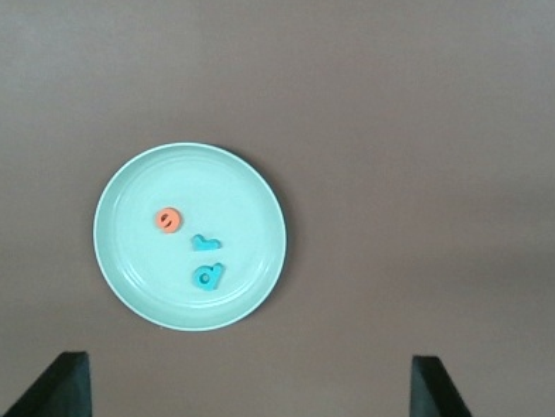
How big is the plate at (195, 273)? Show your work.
Real size ≈ 19.9 cm
Opposite edges: (93, 236), (285, 236)
Size in pixels = 285 − 93 = 192 px
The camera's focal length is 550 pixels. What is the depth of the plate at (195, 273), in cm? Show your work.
Depth = focal length × real size / size in pixels = 550 × 19.9 / 192 = 57.0 cm
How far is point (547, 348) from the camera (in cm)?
58.8
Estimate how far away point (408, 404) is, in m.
0.603
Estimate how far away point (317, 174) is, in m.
0.569
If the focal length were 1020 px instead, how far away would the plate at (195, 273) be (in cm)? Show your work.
Depth = focal length × real size / size in pixels = 1020 × 19.9 / 192 = 105.7 cm
